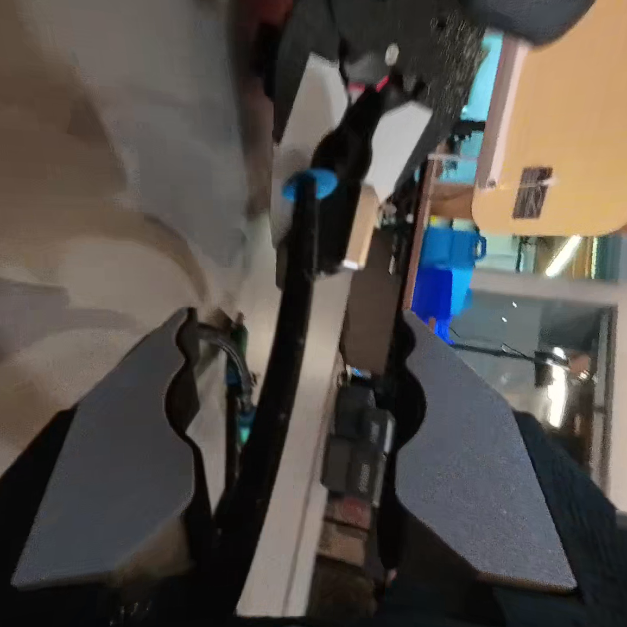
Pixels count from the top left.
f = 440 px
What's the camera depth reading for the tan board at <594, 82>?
58.5 cm.
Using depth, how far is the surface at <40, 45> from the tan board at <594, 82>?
66.0 cm.
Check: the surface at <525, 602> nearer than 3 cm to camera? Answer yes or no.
No.
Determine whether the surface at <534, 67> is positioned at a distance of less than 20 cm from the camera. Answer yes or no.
No.
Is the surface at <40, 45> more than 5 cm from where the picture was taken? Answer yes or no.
Yes.
